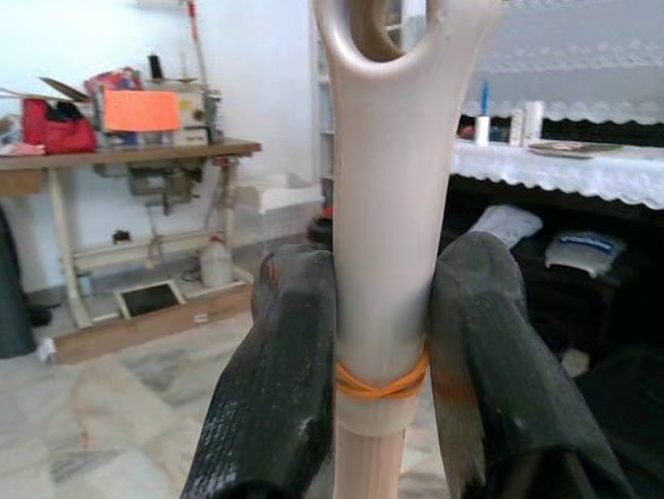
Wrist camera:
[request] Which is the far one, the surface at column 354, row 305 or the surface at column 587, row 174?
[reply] The surface at column 587, row 174
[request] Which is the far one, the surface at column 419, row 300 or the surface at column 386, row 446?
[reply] The surface at column 386, row 446
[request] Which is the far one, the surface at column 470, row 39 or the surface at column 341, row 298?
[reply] The surface at column 341, row 298
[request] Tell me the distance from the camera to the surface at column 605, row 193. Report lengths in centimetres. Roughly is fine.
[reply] 119 cm
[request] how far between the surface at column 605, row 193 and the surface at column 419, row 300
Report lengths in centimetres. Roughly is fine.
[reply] 132 cm
